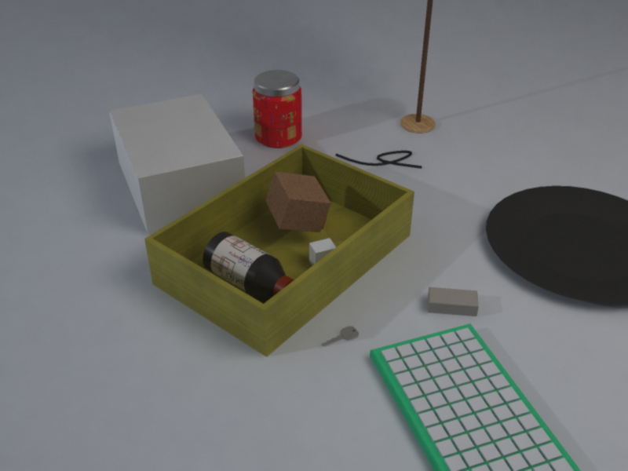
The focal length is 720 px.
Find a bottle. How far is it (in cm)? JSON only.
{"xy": [245, 265], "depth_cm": 87.6}
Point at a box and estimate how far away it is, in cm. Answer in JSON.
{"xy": [174, 157], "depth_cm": 99.6}
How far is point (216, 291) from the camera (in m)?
0.83
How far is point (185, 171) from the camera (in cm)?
97.8
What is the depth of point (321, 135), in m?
1.24
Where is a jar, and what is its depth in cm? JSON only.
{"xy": [277, 108], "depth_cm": 115.2}
